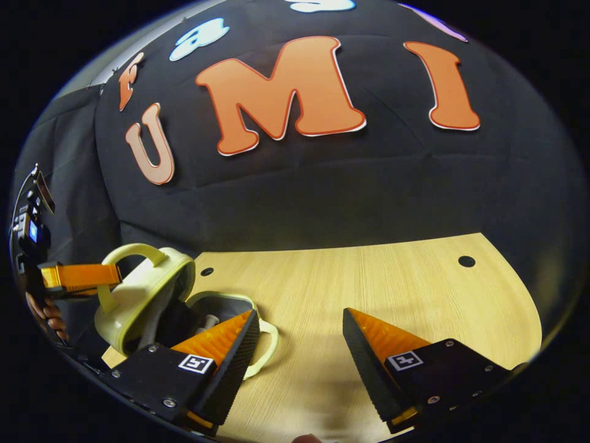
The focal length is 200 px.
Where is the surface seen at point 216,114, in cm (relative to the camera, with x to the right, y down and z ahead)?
(-18.6, -28.9, 37.8)

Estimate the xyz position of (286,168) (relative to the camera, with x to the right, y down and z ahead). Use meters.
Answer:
(-0.020, -0.137, 0.434)

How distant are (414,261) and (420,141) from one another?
333 millimetres

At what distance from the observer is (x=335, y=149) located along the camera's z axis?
1.255 feet

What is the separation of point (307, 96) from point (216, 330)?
43.1 centimetres

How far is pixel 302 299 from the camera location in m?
0.425

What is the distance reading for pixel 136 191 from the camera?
22.56 inches

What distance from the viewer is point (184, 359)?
0.194 ft

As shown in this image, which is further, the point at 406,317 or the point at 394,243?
the point at 394,243

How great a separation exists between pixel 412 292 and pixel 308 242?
0.330m

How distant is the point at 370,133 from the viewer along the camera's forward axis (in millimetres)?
342

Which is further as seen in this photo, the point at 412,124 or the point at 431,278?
the point at 431,278

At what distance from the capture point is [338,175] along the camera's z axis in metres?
0.420

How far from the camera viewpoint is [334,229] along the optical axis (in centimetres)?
52.9

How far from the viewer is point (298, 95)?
1.057 ft

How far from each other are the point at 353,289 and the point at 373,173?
301mm

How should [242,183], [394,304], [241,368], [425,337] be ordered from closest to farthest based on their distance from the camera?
[241,368], [425,337], [394,304], [242,183]
